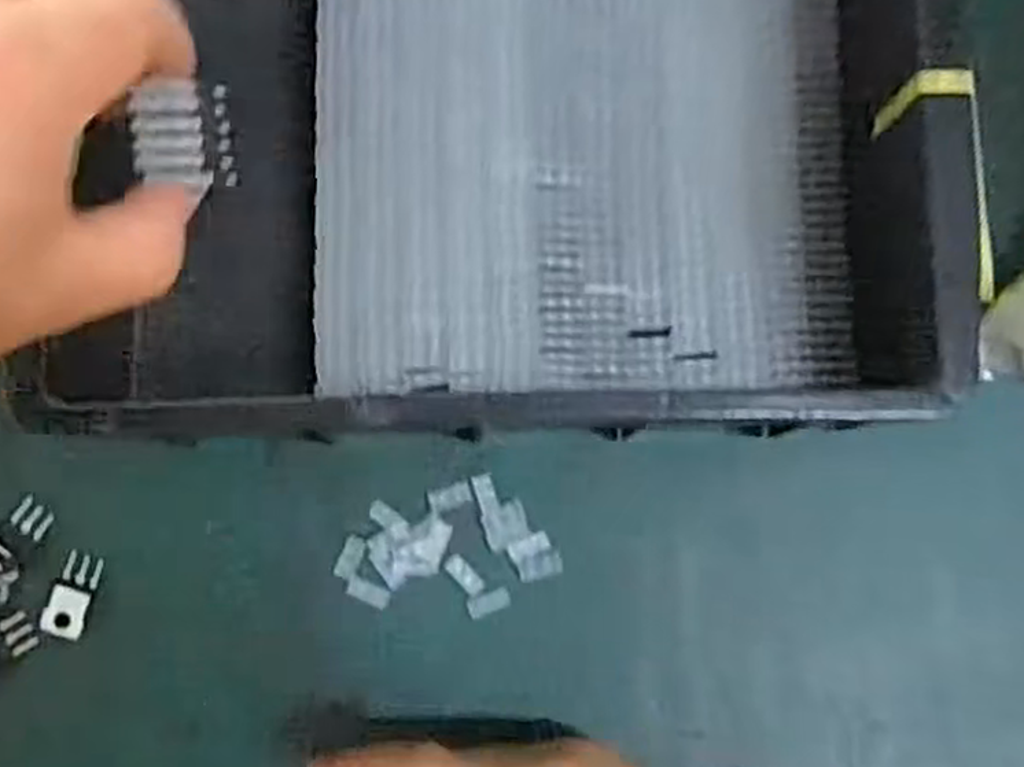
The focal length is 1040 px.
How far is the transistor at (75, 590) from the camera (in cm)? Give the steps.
Edge pixels: (86, 552), (57, 639)
True size ≈ 3.4 cm
Size in the image = √((86 − 57)² + (639 − 552)²) = 92 px
Depth = focal length × true size ÷ size in the image = 1040 × 3.4 ÷ 92 = 38.4 cm
